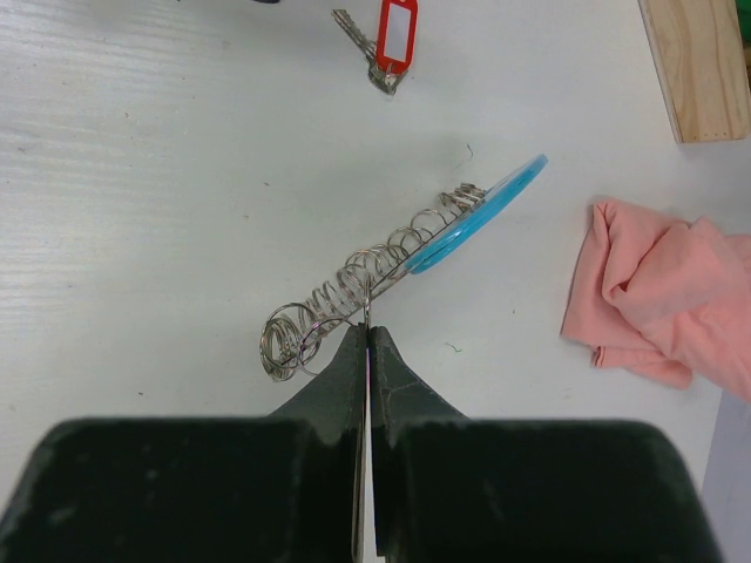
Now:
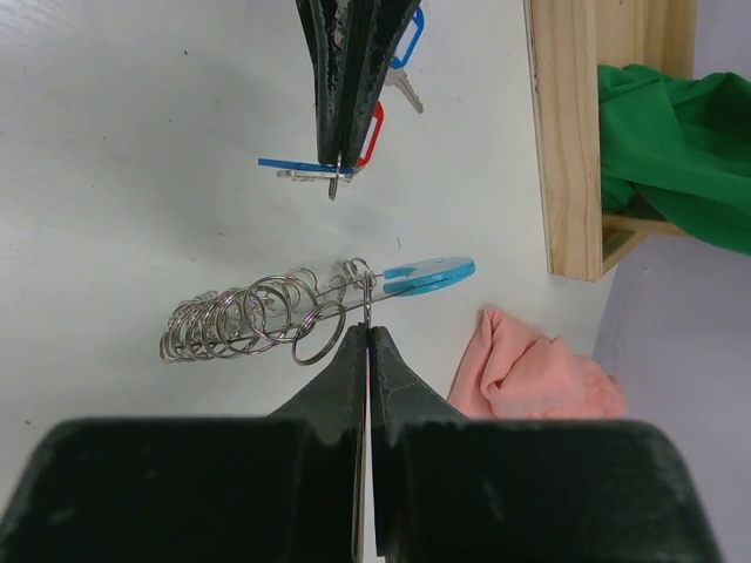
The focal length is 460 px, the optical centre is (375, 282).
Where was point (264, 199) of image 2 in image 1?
[304, 137]
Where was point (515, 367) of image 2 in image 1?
[643, 264]
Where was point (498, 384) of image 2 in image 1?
[623, 286]
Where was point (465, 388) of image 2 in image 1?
[584, 297]
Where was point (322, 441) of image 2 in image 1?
on the gripper
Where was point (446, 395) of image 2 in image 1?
[564, 309]
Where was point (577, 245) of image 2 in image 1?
[712, 97]
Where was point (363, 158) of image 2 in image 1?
[404, 62]
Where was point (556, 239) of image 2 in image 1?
[680, 98]
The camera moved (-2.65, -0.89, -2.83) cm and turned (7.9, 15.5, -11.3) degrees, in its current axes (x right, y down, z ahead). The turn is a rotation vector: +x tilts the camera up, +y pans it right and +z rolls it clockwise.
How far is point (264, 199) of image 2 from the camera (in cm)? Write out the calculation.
In image 1: (304, 137)
Lens distortion: small
Without the rotation = (304, 137) rotated by (-7.9, -15.5, 11.3) degrees = (199, 172)
Shift in x = 199 - 264 = -65 px
Pixels from centre = 199 - 375 = -176 px
Depth = (focal length × move right - pixels from centre × move ahead) / shift = (460 × (-2.65) - (-176) × (-2.83)) / (-65) = (-1219 - 498.08) / (-65) = -1717.08 / (-65) = 26.4 cm
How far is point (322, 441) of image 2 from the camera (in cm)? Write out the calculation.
In image 1: it moves with the camera, so can't triangulate
Depth ≈ 4.2 cm
